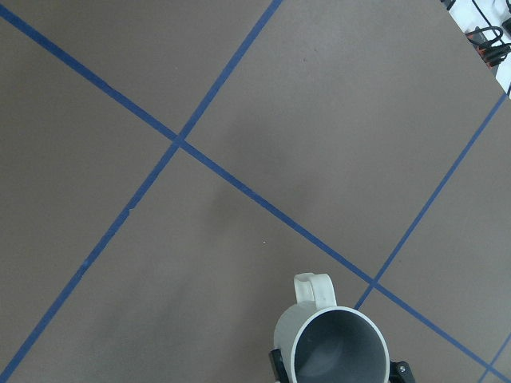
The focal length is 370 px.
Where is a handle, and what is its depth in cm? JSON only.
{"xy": [313, 287], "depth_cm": 31.5}
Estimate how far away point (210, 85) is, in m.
0.458
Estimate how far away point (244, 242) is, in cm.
51.6
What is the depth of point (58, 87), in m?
0.403
